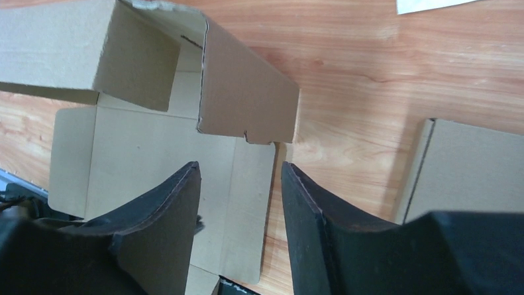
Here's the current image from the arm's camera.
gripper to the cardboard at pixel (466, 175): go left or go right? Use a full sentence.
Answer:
To bring the tool in line with the cardboard at pixel (466, 175), nudge it right.
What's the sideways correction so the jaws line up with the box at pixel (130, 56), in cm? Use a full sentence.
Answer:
With respect to the gripper tips, the lateral displacement of the box at pixel (130, 56) is 6.3 centimetres left.
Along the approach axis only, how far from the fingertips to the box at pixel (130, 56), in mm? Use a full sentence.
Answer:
In the gripper's forward direction, the gap from the tips to the box at pixel (130, 56) measures 70 millimetres.
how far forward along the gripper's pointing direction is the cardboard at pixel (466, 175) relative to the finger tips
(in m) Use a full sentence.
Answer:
The remaining forward travel before the fingers are even with the cardboard at pixel (466, 175) is 0.017 metres.
